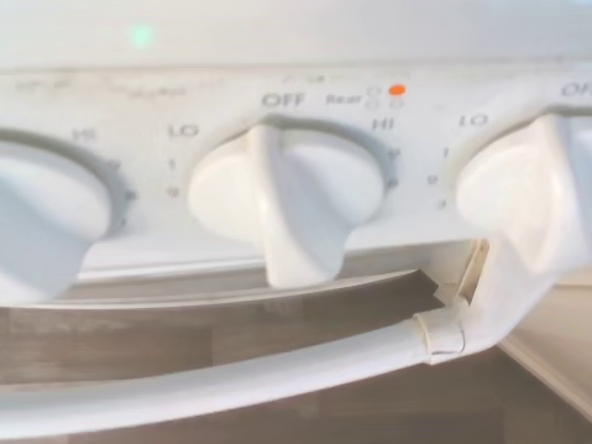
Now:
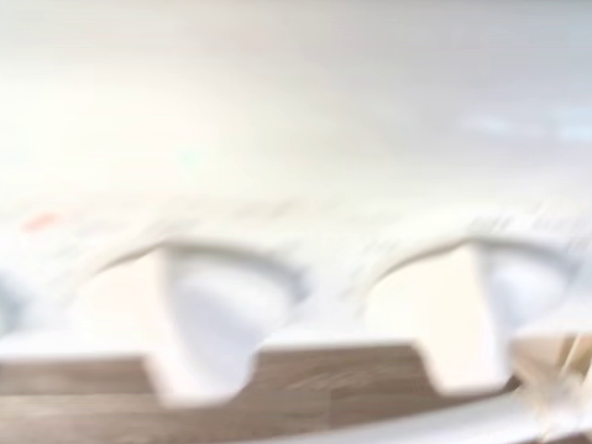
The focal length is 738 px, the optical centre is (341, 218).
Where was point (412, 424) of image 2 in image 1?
[305, 352]
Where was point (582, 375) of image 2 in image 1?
[468, 300]
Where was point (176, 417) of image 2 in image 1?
hidden
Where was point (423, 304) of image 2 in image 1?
[235, 193]
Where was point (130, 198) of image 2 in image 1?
out of view
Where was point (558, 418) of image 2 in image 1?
[446, 339]
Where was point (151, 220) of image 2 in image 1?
out of view
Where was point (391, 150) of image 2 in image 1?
[137, 9]
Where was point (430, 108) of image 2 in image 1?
out of view
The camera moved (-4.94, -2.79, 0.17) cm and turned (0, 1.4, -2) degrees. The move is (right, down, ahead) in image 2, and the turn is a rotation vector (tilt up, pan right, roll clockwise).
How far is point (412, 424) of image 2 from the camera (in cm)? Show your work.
In image 1: (305, 352)
Lens distortion: small
Without the rotation = (305, 352) rotated by (0, -1.4, 2) degrees = (282, 351)
Disparity in x = 282 - 412 = -130 px
Pixels from centre = 282 - 341 = -59 px
Depth = (focal length × move right - pixels from centre × move ahead) / disparity = (738 × (-4.94) - (-59) × 0.17) / (-130) = (-3645.72 - (-10.03)) / (-130) = -3635.69 / (-130) = 28.0 cm
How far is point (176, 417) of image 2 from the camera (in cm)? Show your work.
In image 1: hidden, so can't triangulate
Depth by eye ≈ 101.6 cm
